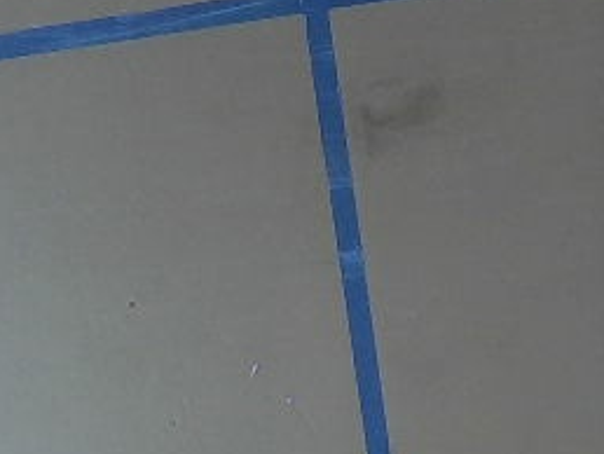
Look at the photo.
1. I'd like the distance from the camera to the surface at column 143, row 33. Use cm. Use a full sentence.
Along the camera's viewing axis, the surface at column 143, row 33 is 44.2 cm out.
2. Tell me the distance from the camera to the surface at column 504, row 401. Use cm. Use a full sentence.
The z-distance from the camera to the surface at column 504, row 401 is 45.6 cm.
3. Estimate the distance from the camera to the surface at column 600, row 277. Use cm. Use a full sentence.
The surface at column 600, row 277 has a depth from the camera of 45.0 cm.
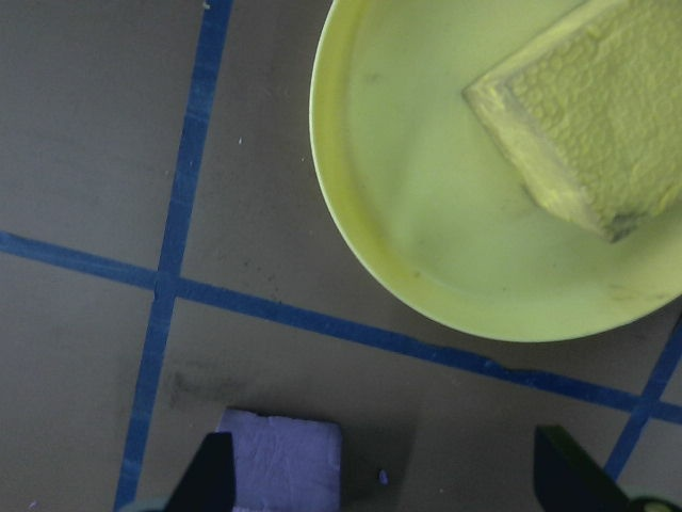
4. I'd like the distance from the camera to the surface at column 634, row 392. Use cm. Use a full sentence.
Along the camera's viewing axis, the surface at column 634, row 392 is 24.0 cm out.
5. Tell me the distance from the camera to the surface at column 295, row 363. Use cm. Use a full sentence.
The z-distance from the camera to the surface at column 295, row 363 is 23.7 cm.
6. Estimate the distance from the camera to the surface at column 182, row 274. Use cm. Use a full sentence.
The surface at column 182, row 274 has a depth from the camera of 22.4 cm.
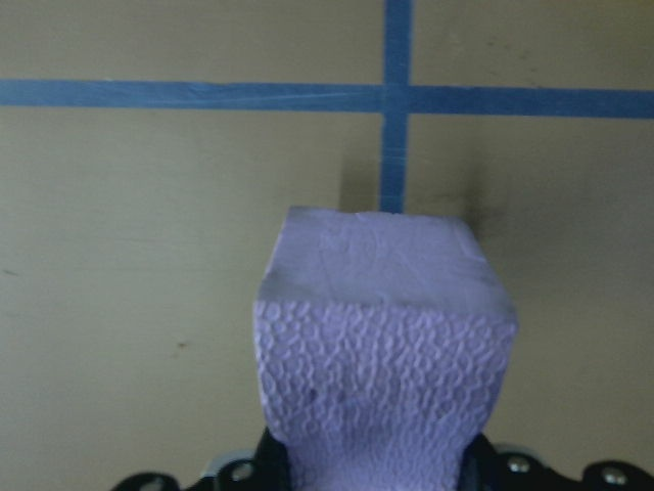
7. I'd like the distance from the camera to the surface at column 632, row 459. Use cm. Use a full sentence.
Along the camera's viewing axis, the surface at column 632, row 459 is 22.4 cm out.
8. Tell me the distance from the camera to the surface at column 512, row 189. Use cm. Use a full sentence.
The z-distance from the camera to the surface at column 512, row 189 is 18.4 cm.
9. Estimate the distance from the camera to the surface at column 143, row 73. Use cm. Use a full sentence.
The surface at column 143, row 73 has a depth from the camera of 17.7 cm.
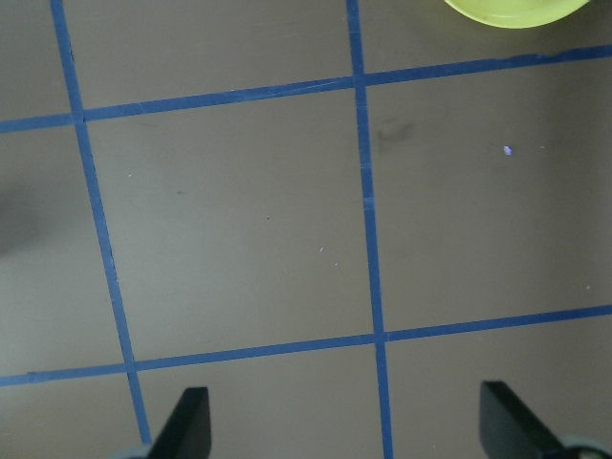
10. I'd like the distance from the camera to the surface at column 111, row 237. Use cm. Use a full sentence.
Along the camera's viewing axis, the surface at column 111, row 237 is 40.7 cm out.
11. Tell me the distance from the camera to the surface at column 584, row 230. Use cm. Use a full sentence.
The z-distance from the camera to the surface at column 584, row 230 is 41.3 cm.
12. Estimate the distance from the camera to the surface at column 260, row 178. Use cm. Use a full sentence.
The surface at column 260, row 178 has a depth from the camera of 39.7 cm.
